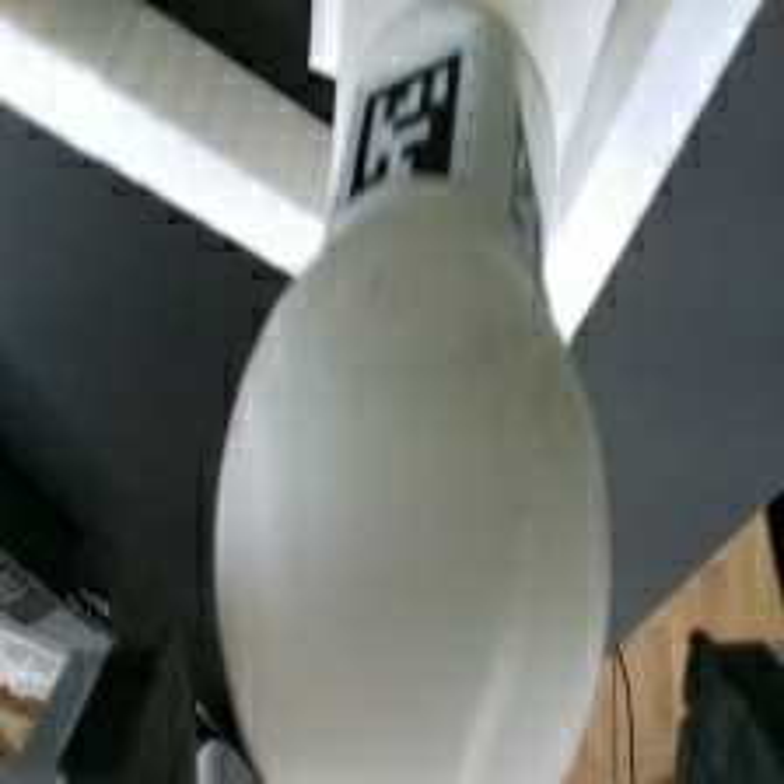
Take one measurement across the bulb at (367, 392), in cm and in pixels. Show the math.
Real size ≈ 4.7 cm
Edges: (239, 392), (582, 392)
Size in pixels = 582 - 239 = 343 px
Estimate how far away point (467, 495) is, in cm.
6.6
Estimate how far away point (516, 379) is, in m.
0.070
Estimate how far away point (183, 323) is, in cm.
27.5
